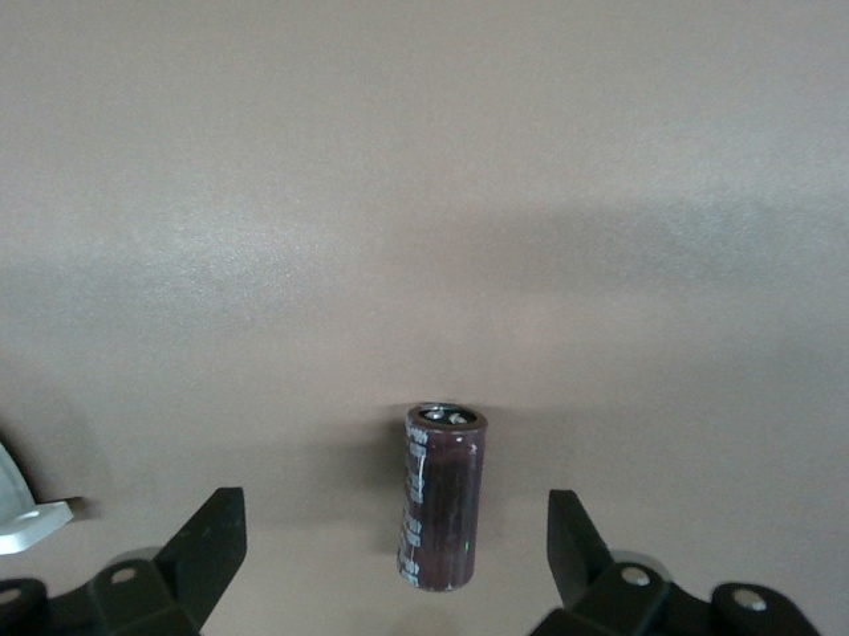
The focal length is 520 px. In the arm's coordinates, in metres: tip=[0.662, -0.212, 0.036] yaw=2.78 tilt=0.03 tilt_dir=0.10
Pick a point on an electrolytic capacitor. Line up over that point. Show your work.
Electrolytic capacitor: at (442, 497)
Spot straight below the gripper: (401, 492)
Error right in the image ~ 0.015 m
Error up in the image ~ 0.000 m
Image right, in the arm's axes = (cos(yaw), sin(yaw)) = (cos(2.78), sin(2.78)) = (-0.935, 0.354)
Image up, in the arm's axes = (-sin(yaw), cos(yaw)) = (-0.354, -0.935)
Move = error right * image right + error up * image up = 0.015 * (-0.935, 0.354) + 0.000 * (-0.354, -0.935) = (-0.014, 0.005) m
New position = tip + move = (0.662, -0.212) + (-0.014, 0.005) = (0.648, -0.207) m
Length of the move = sqrt((-0.014)**2 + 0.005**2) = 0.015 m
Lined up to begin with (within 0.02 m)? 0.015 < 0.02, so yes
